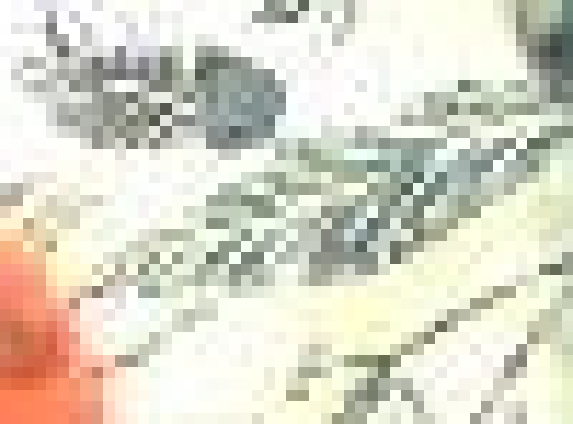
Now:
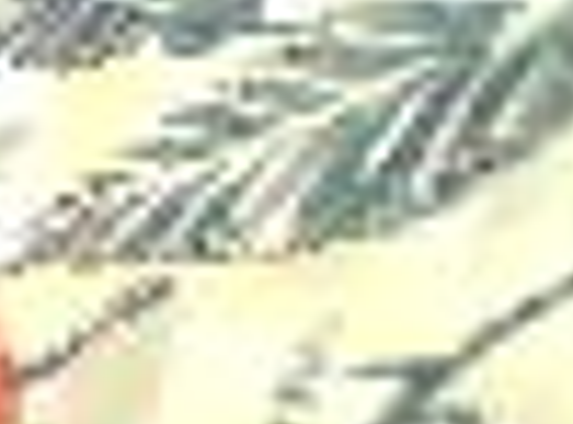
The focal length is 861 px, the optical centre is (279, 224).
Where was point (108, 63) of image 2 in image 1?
[161, 150]
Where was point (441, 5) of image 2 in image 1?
[394, 137]
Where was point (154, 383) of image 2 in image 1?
[208, 370]
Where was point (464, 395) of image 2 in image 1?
[405, 373]
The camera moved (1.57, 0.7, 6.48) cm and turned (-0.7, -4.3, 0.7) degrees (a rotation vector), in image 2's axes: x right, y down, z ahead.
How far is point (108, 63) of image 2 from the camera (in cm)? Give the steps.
Same point in image 1: (161, 150)
Lens distortion: small
With the camera's turn undone = (161, 150) rotated by (0.7, 4.3, -0.7) degrees = (225, 141)
Disparity in x = 225 - 108 = 117 px
Pixels from centre = 225 - 279 = -54 px
Depth = (focal length * move right - pixels from centre * move ahead) / disparity = (861 * 1.57 - (-54) * 6.48) / 117 = (1351.77 - (-349.92)) / 117 = 1701.69 / 117 = 14.5 cm
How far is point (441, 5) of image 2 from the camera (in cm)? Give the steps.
Same point in image 1: (394, 137)
Lens distortion: small
With the camera's turn undone = (394, 137) rotated by (0.7, 4.3, -0.7) degrees = (460, 123)
Disparity in y = 123 - 5 = 118 px
Pixels from centre = 123 - 224 = -101 px
Depth = (focal length * move down - pixels from centre * move ahead) / disparity = (861 * 0.7 - (-101) * 6.48) / 118 = (602.7 - (-654.48)) / 118 = 1257.18 / 118 = 10.7 cm
